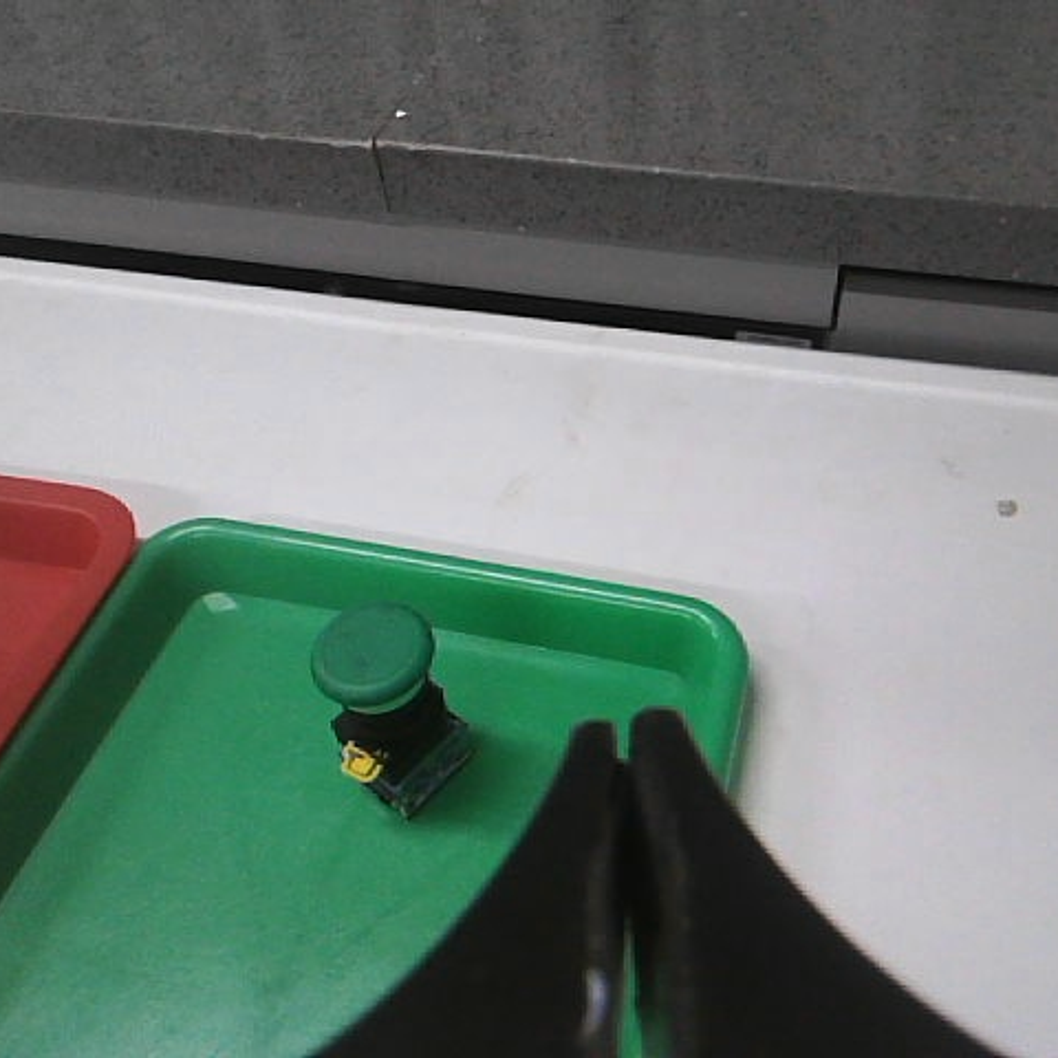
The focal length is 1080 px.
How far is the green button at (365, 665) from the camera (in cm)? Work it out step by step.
Real span ≈ 3.6 cm
Edges: (333, 698), (417, 614)
Span in pixels = √((417 − 333)² + (698 − 614)²) = 119 px
Depth = focal length × real span ÷ span in pixels = 1080 × 3.6 ÷ 119 = 32.7 cm
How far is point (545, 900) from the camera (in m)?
0.078
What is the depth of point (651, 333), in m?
0.570
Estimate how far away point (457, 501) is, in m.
0.492
